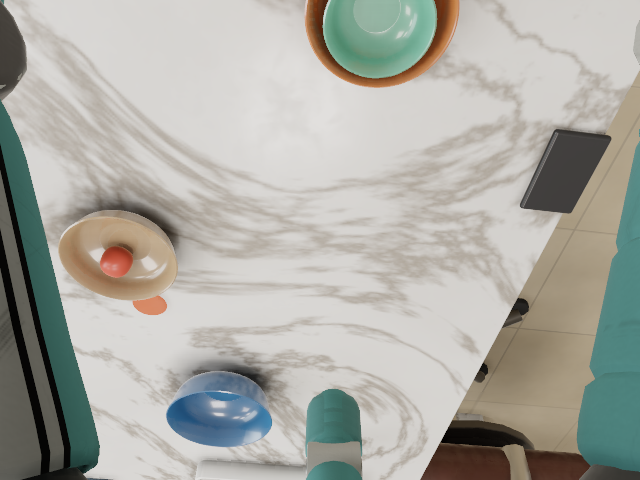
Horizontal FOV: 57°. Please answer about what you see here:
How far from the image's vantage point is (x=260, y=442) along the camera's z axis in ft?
3.25

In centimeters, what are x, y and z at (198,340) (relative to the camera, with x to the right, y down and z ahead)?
(-16.7, 13.8, 80.8)

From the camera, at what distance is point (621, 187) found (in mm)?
1600

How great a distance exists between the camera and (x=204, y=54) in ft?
1.74

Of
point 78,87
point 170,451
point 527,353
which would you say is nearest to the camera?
point 78,87

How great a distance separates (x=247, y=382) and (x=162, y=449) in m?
0.30

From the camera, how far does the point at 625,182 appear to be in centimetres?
158.9

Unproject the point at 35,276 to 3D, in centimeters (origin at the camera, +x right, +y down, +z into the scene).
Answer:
(-2.5, 0.3, 5.1)

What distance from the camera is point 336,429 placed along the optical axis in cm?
18.4

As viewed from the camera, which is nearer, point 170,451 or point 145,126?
point 145,126

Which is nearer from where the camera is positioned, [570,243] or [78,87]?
[78,87]

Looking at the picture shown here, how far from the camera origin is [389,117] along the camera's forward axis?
1.881 feet

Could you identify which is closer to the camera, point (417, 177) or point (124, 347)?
point (417, 177)

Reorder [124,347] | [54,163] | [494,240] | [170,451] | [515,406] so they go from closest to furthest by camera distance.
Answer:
[54,163] < [494,240] < [124,347] < [170,451] < [515,406]

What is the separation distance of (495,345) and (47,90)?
1.82 meters

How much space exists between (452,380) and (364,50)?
1.781 ft

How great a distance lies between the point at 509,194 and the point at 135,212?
0.41 m

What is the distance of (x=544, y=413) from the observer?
236.0cm

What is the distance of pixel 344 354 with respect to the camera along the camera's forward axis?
828 mm

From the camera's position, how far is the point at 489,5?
500 mm

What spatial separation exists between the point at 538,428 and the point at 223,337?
6.698ft

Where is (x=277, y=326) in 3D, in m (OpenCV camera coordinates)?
(-0.057, 0.116, 0.787)

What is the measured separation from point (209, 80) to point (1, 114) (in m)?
0.52
